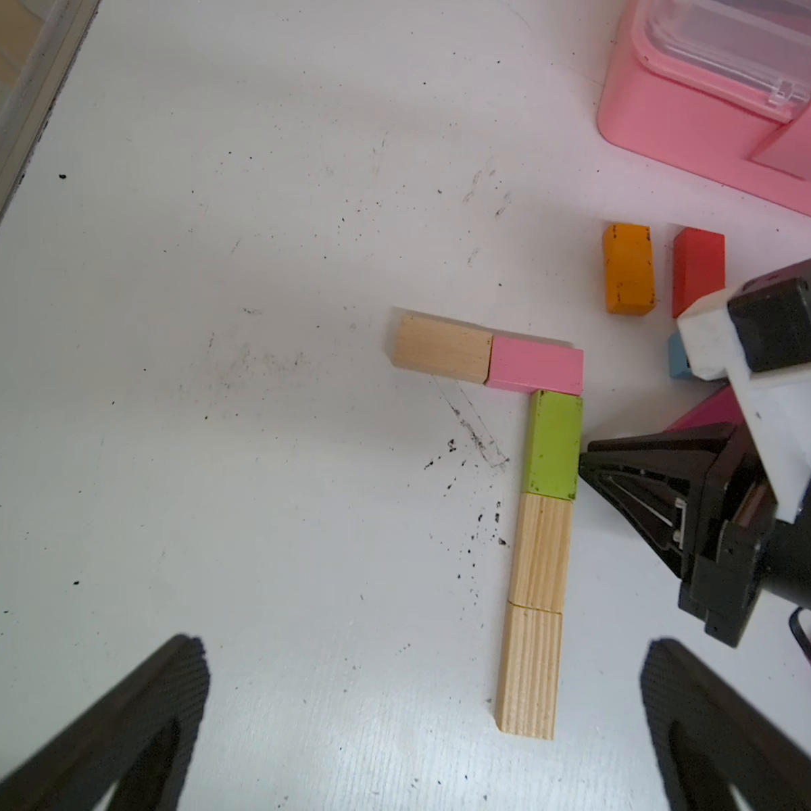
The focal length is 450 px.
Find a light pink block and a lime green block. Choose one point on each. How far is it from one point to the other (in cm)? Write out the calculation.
Light pink block: at (530, 367), depth ≈ 28.2 cm
Lime green block: at (553, 409), depth ≈ 27.7 cm
Gap across the image ≈ 2.8 cm
Depth gap = 28.2 - 27.7 = 0.5 cm
Distance = √(gap across the image² + depth gap²) = √(2.8² + 0.5²) = 2.8 cm
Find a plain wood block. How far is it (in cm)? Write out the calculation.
Location: (449, 350)
Edge pixels: (397, 338), (489, 358)
Size in pixels = √((489 - 397)² + (358 - 338)²) = 94 px
True size ≈ 5.8 cm
Distance from the camera = focal length · true size / size in pixels = 450 · 5.8 / 94 = 27.8 cm
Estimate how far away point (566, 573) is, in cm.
25.8
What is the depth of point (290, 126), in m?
0.321
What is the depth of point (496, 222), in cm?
31.8
